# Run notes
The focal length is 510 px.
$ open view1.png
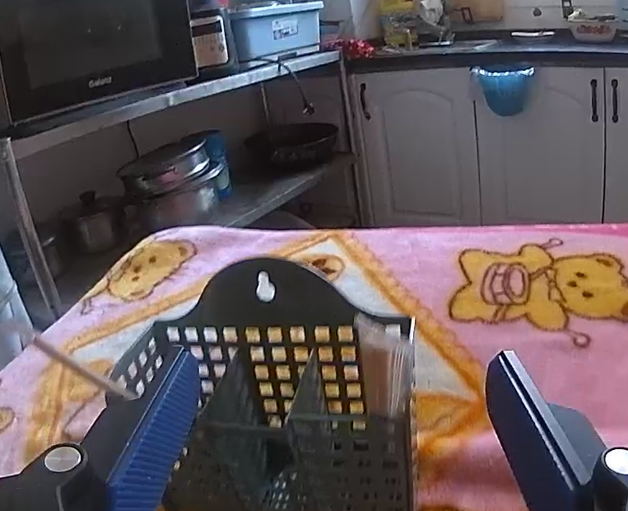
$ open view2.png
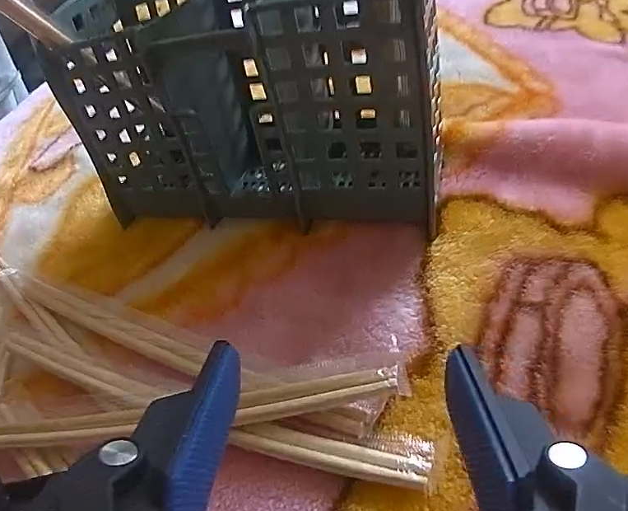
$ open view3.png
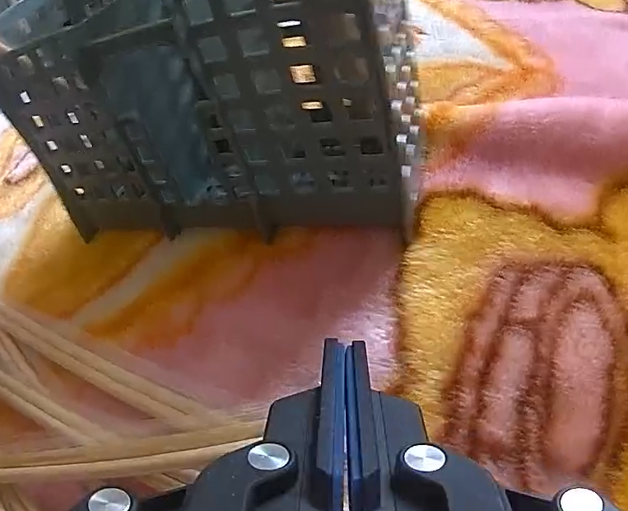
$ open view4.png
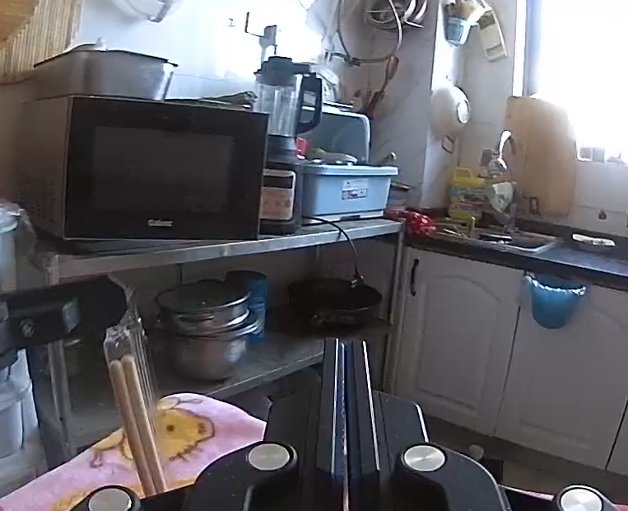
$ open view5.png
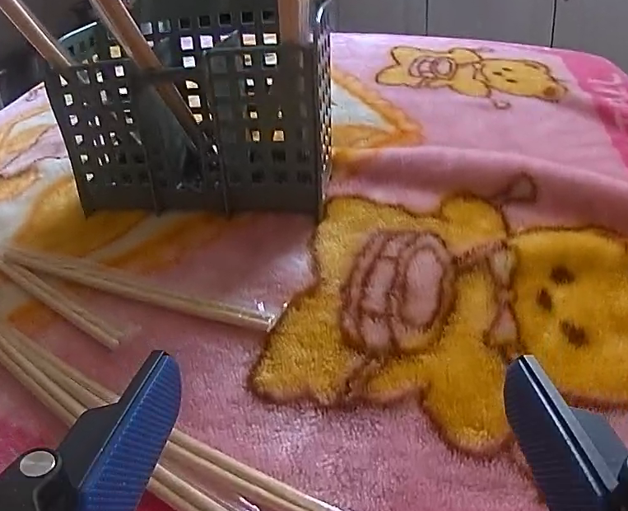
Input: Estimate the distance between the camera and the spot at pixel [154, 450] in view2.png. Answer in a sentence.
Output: It's about 8.0 centimetres away.
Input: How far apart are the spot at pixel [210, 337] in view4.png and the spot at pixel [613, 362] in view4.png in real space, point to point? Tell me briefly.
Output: Roughly 113.7 centimetres in a straight line.
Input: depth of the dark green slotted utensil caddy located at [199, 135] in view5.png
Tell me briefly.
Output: Roughly 29.0 centimetres.
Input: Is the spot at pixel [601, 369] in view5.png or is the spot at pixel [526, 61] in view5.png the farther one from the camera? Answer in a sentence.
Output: The farther one is the spot at pixel [526, 61] in view5.png.
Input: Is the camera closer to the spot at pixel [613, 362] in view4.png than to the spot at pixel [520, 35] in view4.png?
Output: yes
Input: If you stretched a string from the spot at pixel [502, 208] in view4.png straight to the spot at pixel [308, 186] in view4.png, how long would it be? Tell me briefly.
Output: Somewhere around 82.5 centimetres.
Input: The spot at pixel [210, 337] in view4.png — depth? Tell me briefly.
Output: Estimated at 114.1 centimetres.
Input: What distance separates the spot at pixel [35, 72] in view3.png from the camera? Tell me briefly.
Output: Around 17.5 centimetres.
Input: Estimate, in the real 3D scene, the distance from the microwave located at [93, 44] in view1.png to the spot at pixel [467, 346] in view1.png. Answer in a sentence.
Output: I'd say 83.0 centimetres.
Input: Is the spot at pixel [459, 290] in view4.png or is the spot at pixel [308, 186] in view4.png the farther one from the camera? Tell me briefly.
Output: Probably the spot at pixel [459, 290] in view4.png.
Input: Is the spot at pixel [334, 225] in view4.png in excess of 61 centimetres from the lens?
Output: yes
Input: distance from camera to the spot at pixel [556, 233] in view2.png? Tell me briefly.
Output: Approximately 20.1 centimetres.
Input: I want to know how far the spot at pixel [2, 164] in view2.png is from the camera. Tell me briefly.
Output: Approximately 38.7 centimetres.
